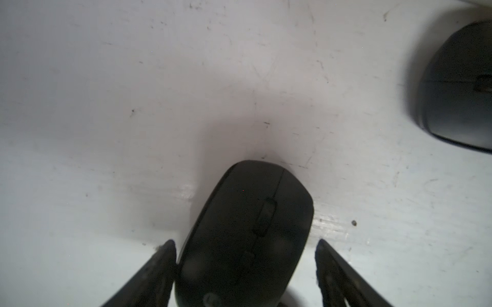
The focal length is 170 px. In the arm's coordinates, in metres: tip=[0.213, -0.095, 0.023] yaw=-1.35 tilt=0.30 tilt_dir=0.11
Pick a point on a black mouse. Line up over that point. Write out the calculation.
Black mouse: at (239, 202)
Spot straight below the gripper: (244, 247)
Error right in the image ≈ -0.002 m
Error up in the image ≈ 0.028 m
Image right, in the arm's axes = (cos(yaw), sin(yaw)) = (cos(-1.35), sin(-1.35)) = (0.219, -0.976)
Image up, in the arm's axes = (-sin(yaw), cos(yaw)) = (0.976, 0.219)
Move = error right · image right + error up · image up = -0.002 · (0.219, -0.976) + 0.028 · (0.976, 0.219) = (0.027, 0.008) m
New position = tip + move = (0.213, -0.095) + (0.027, 0.008) = (0.240, -0.087) m
Length of the move = √(0.027² + 0.008²) = 0.028 m
Lined up already (within 0.02 m)? 0.028 ≥ 0.02, so no
